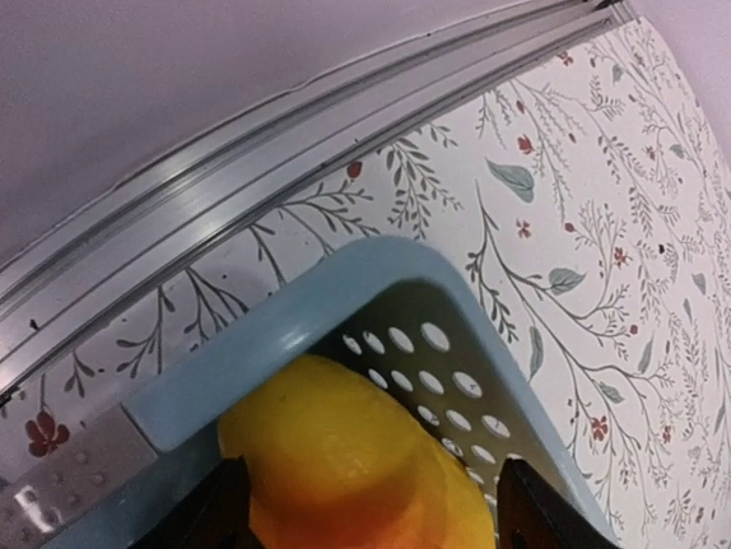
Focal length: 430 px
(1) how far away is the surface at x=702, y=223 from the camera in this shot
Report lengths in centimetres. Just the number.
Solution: 30.9
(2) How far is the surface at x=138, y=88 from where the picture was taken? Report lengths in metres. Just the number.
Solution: 0.125
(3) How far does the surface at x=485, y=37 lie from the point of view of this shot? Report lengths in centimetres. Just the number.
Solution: 27.3
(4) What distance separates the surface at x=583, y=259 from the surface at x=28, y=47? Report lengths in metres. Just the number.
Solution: 0.261
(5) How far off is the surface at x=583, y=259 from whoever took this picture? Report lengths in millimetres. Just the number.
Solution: 226
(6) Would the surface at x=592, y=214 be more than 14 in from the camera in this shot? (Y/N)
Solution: N
